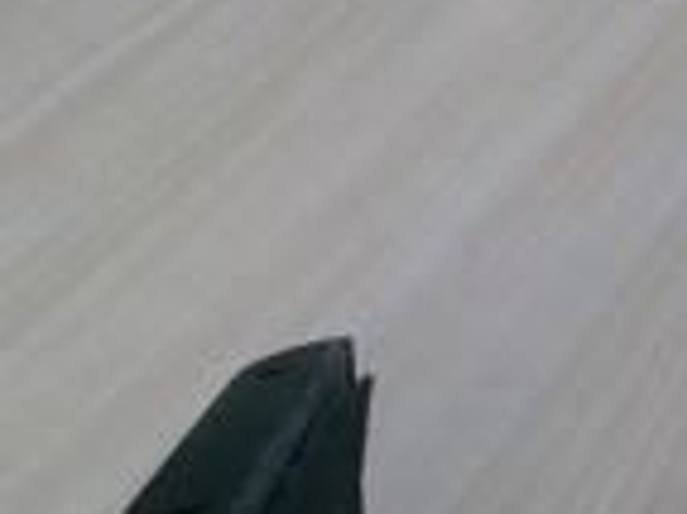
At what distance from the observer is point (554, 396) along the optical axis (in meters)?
0.176

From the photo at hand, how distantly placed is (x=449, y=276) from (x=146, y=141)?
0.228ft

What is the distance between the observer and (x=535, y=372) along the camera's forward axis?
0.589ft

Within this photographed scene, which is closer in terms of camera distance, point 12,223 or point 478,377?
point 478,377

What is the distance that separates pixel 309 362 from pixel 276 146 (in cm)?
12.8

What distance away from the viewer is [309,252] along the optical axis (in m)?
0.201

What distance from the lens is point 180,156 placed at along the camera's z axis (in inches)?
8.65

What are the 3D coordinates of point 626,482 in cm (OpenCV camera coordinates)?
(4.6, 3.7, 16.4)

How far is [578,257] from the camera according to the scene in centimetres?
19.6

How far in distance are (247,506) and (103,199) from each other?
5.80 inches

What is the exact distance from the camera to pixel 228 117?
226mm

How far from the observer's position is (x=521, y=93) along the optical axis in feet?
0.742

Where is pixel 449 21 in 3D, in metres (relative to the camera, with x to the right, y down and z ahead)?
(0.025, -0.053, 0.243)

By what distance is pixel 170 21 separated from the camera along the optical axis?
0.810 ft

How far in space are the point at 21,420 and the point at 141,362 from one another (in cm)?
2.1

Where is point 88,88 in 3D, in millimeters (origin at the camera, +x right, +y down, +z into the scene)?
(-51, -34, 234)

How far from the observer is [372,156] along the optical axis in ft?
0.711

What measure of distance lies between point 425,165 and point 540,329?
46mm
